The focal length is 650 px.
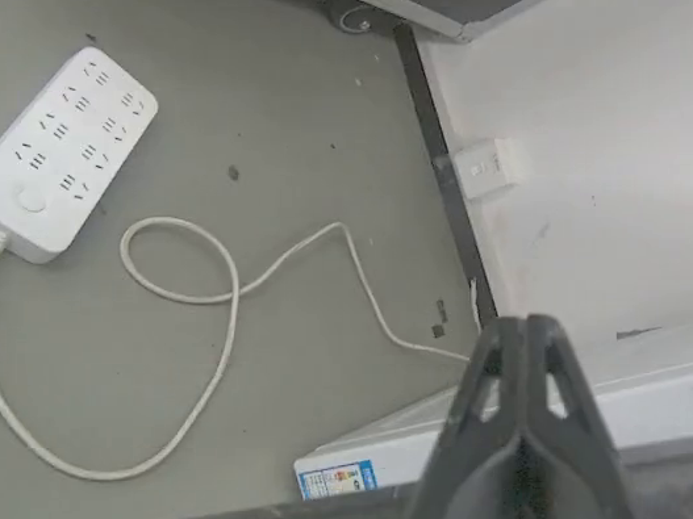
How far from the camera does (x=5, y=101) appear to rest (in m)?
0.74

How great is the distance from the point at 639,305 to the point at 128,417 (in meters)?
0.81

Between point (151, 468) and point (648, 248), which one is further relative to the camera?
point (648, 248)

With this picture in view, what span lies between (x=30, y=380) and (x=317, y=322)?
355 millimetres

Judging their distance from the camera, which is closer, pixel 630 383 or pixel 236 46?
pixel 630 383

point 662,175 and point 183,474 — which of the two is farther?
point 662,175

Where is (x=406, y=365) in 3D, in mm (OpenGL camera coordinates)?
(93, -168, -1018)

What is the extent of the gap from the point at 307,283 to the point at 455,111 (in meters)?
0.56

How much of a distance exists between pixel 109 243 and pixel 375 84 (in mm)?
634

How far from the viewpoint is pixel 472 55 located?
1.27 m

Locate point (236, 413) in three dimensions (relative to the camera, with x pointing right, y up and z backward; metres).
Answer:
(-0.121, -0.176, -0.783)

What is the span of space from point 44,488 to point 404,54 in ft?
3.33

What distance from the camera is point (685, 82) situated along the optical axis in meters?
1.00

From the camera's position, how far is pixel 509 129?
1221 millimetres

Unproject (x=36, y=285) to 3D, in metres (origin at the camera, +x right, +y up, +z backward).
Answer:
(-0.280, -0.026, -0.691)

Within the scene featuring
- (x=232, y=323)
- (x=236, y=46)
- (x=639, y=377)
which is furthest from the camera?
(x=236, y=46)

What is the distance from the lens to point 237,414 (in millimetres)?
781

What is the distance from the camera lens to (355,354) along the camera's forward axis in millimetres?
949

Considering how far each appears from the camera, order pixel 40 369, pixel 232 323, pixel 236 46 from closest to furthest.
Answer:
pixel 40 369
pixel 232 323
pixel 236 46

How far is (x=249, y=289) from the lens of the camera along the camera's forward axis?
0.86 meters

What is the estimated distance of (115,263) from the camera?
0.75 meters

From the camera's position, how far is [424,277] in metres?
1.13

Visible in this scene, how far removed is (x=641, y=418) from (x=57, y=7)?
760mm
